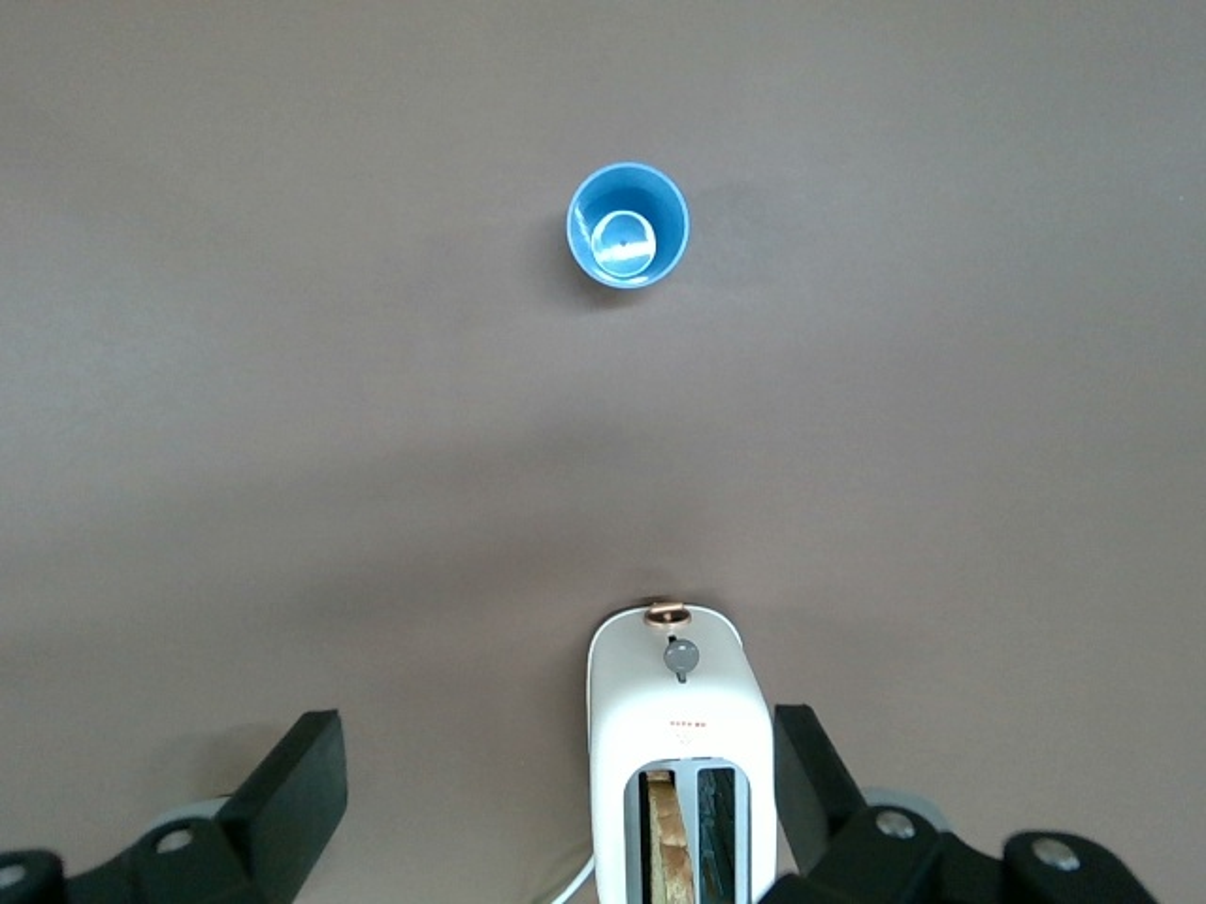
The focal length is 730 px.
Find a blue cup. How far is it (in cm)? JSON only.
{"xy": [626, 221], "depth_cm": 55.5}
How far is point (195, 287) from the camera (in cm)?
60.2
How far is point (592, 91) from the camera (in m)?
0.58
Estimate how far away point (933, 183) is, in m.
0.59
